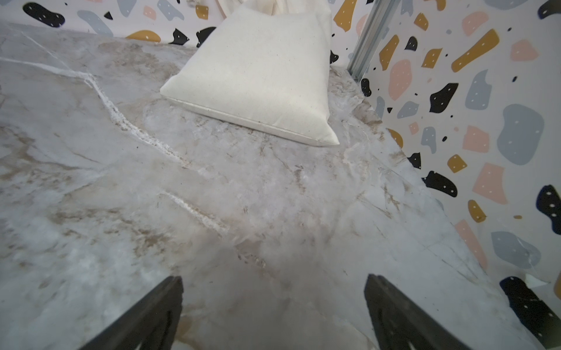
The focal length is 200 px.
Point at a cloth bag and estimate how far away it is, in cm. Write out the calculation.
Pixel: (252, 80)
Opposite edges: (178, 72), (328, 72)
Size in pixels = 328 − 178 = 150 px
True size ≈ 15.1 cm
Depth = focal length × true size ÷ size in pixels = 200 × 15.1 ÷ 150 = 20.1 cm
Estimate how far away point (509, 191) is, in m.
0.229
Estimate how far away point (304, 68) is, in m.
0.199
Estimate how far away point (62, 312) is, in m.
0.117
